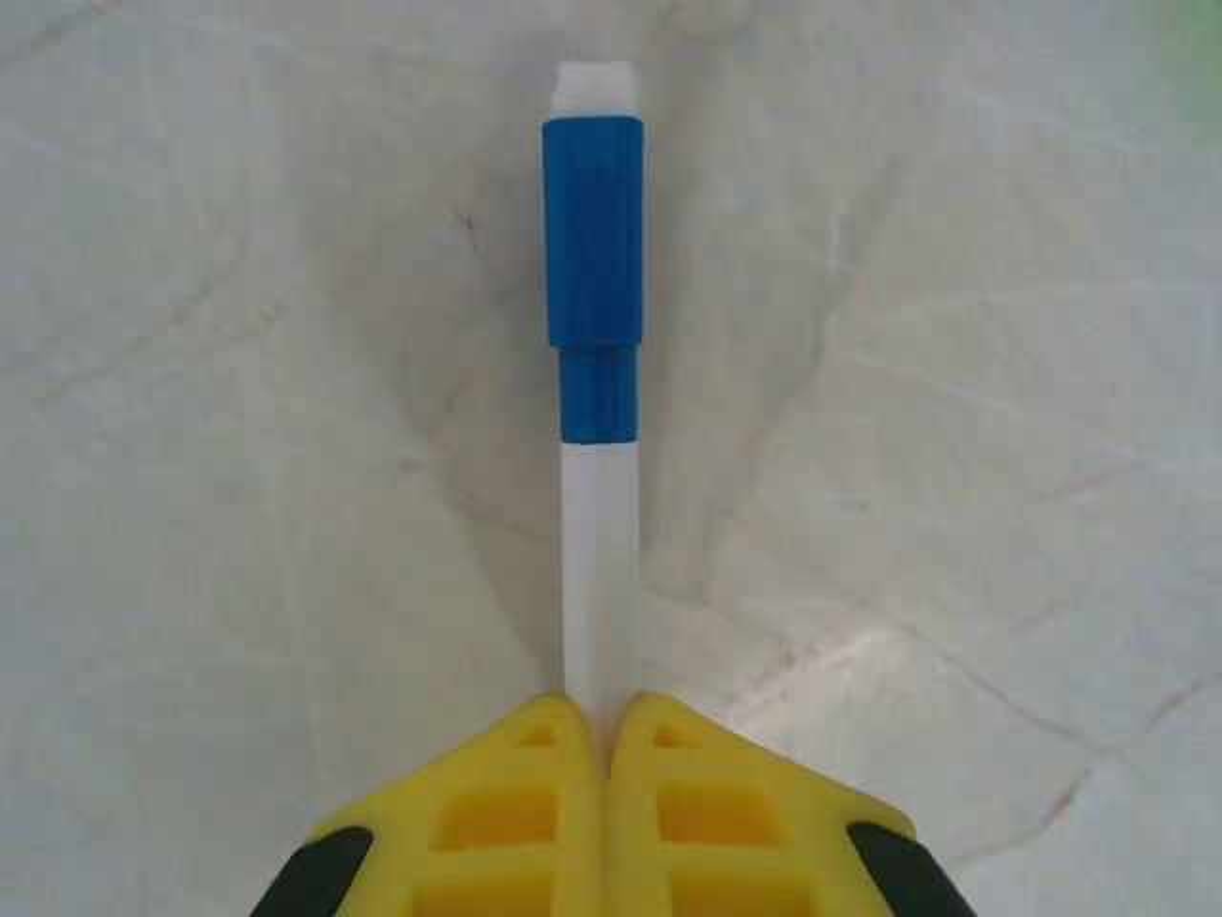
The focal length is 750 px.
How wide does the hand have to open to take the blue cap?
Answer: 1.0cm
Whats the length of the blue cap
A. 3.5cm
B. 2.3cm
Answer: A. 3.5cm
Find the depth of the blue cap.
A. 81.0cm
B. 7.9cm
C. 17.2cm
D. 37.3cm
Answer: B. 7.9cm
